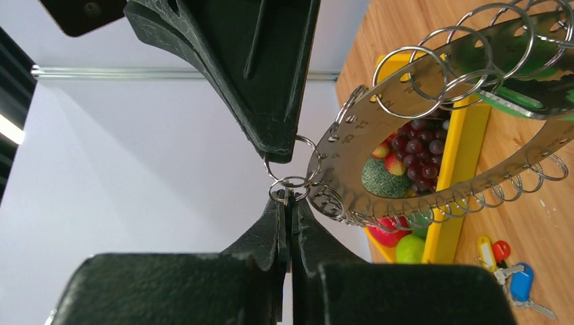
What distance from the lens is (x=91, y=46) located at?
0.823 m

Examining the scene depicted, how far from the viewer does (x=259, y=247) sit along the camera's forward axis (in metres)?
0.082

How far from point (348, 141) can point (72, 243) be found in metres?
0.832

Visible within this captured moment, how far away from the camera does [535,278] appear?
335mm

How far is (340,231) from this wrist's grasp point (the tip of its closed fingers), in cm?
69.3

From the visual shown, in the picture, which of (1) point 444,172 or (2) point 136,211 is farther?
(2) point 136,211

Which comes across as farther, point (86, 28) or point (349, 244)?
point (349, 244)

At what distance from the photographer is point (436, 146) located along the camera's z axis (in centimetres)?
39.0

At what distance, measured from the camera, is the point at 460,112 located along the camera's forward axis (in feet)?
1.180

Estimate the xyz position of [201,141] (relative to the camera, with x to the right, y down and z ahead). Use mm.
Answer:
(-268, -69, 863)

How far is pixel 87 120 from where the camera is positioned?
84.1 centimetres

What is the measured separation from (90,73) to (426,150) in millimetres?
975

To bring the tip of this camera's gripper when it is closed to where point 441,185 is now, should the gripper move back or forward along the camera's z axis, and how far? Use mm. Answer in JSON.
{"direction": "forward", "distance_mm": 243}

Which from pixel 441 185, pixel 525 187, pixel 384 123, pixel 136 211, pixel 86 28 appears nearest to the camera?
pixel 384 123

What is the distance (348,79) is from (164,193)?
61.9cm

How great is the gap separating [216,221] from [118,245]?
0.239 metres

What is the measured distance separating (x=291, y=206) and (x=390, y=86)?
62 millimetres

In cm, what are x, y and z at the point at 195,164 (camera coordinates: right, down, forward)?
(-27.6, -0.1, 83.1)

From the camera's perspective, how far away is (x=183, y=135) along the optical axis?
86.3 cm

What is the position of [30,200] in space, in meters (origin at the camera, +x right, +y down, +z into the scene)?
(-0.661, 0.089, 0.730)

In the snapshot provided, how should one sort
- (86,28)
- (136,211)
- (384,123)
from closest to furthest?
(384,123) < (86,28) < (136,211)

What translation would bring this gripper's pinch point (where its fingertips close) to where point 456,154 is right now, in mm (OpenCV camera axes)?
(220, -32, 239)

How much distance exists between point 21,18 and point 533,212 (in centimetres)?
111.5

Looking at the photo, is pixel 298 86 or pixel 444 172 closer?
pixel 298 86

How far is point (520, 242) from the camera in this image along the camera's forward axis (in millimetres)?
351

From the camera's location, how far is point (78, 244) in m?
0.705

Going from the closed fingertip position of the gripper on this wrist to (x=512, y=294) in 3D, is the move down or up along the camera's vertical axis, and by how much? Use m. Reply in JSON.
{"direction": "down", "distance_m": 0.143}
